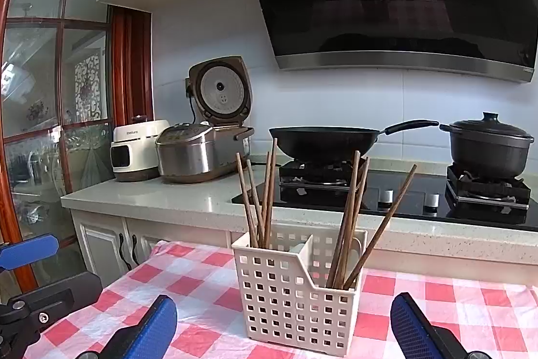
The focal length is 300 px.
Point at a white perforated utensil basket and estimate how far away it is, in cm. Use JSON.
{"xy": [285, 305], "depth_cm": 35.5}
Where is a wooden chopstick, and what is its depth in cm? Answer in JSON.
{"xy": [409, 178], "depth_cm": 31.0}
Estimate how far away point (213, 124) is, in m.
1.177
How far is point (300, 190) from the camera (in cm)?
77.7
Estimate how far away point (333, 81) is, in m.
1.011
